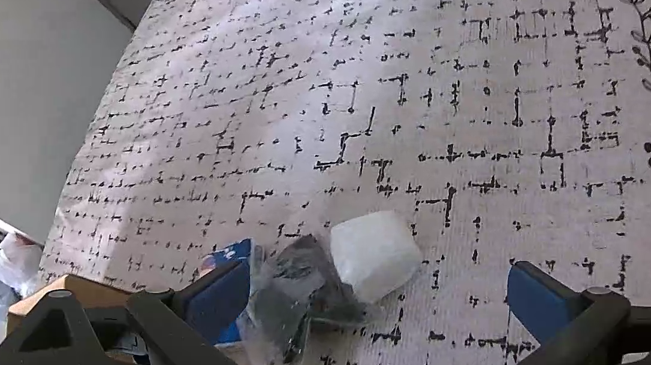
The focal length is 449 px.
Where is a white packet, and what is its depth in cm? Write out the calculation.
Position in the image: (374, 254)
Edge pixels: (338, 272), (413, 236)
Apparent span = √((413 - 338)² + (272 - 236)²) = 83 px
Real span ≈ 4.3 cm
Depth = focal length · real span / apparent span = 449 · 4.3 / 83 = 23.3 cm
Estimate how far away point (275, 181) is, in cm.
31.4
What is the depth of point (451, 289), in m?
0.221
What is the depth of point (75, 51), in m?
1.316
